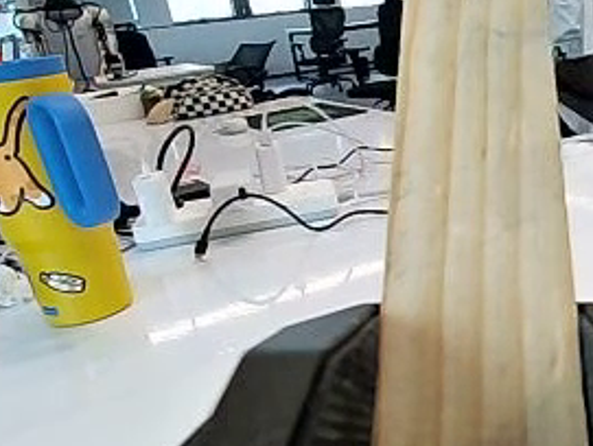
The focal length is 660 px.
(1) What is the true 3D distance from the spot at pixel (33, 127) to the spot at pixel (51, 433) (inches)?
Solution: 9.0
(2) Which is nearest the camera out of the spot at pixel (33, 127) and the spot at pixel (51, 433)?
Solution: spot at pixel (51, 433)
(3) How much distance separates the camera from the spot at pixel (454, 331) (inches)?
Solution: 3.3
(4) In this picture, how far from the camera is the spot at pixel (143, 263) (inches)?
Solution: 29.6
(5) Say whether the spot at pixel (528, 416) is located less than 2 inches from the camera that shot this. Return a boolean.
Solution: false
